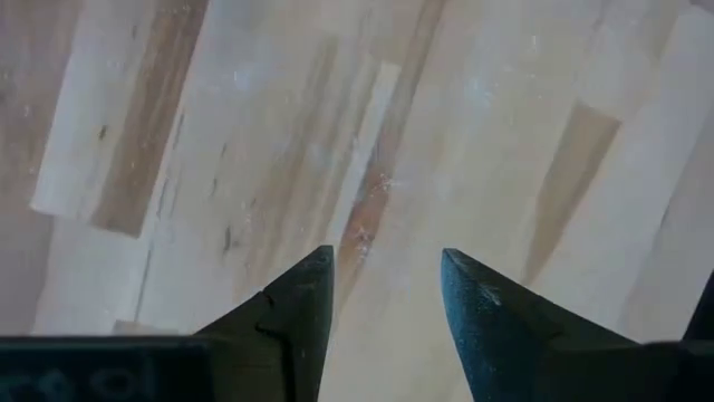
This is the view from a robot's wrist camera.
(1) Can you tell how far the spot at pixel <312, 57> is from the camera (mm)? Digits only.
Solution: 162
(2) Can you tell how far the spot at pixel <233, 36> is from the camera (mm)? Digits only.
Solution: 155
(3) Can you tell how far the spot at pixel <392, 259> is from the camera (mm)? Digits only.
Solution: 183
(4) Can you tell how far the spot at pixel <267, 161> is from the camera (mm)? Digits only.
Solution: 165
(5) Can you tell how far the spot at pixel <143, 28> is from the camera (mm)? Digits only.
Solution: 149
